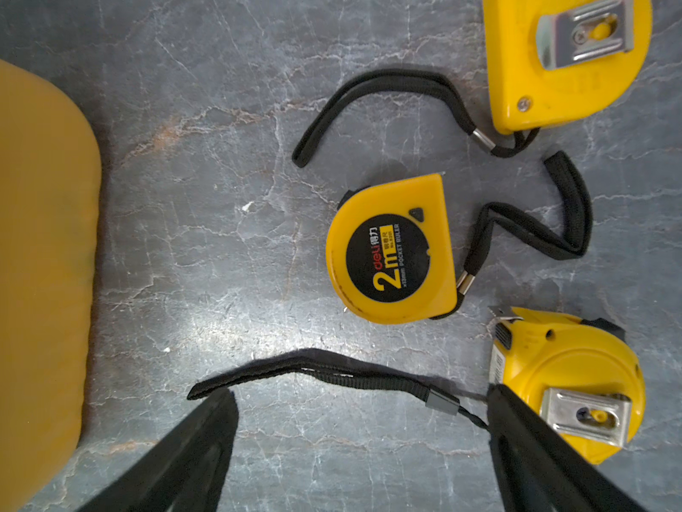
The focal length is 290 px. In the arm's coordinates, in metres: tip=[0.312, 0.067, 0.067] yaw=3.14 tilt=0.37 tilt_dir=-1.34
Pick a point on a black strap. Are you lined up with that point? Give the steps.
Black strap: pixel (394, 79)
Spot straight below the gripper: (370, 337)
Error right in the picture ≈ 0.010 m
Error up in the picture ≈ 0.121 m
Picture right, in the arm's axes = (cos(yaw), sin(yaw)) = (cos(3.14), sin(3.14)) = (-1.000, 0.002)
Picture up, in the arm's axes = (-sin(yaw), cos(yaw)) = (-0.002, -1.000)
Move = error right * picture right + error up * picture up = 0.010 * (-1.000, 0.002) + 0.121 * (-0.002, -1.000) = (-0.010, -0.121) m
New position = tip + move = (0.312, 0.067) + (-0.010, -0.121) = (0.302, -0.054) m
Length of the move = sqrt((-0.010)^2 + (-0.121)^2) = 0.121 m
Lined up (within 0.02 m)? 0.121 >= 0.02, so no
